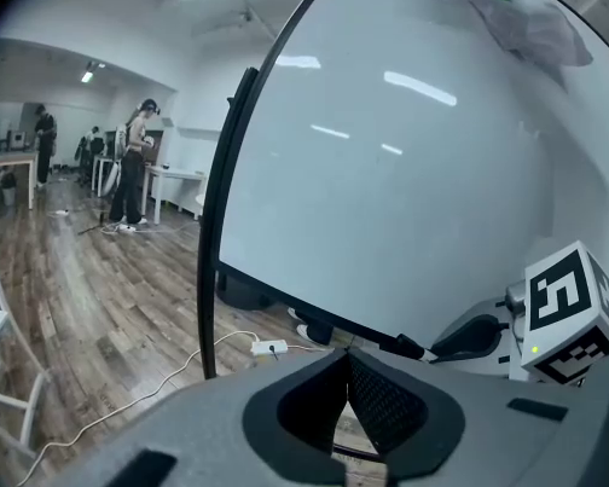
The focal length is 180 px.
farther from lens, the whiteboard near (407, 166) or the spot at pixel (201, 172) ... spot at pixel (201, 172)
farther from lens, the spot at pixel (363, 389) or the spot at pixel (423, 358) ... spot at pixel (423, 358)
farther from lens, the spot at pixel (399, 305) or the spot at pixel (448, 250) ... spot at pixel (399, 305)
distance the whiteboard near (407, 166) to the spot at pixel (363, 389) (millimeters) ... 221
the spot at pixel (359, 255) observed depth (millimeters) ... 222
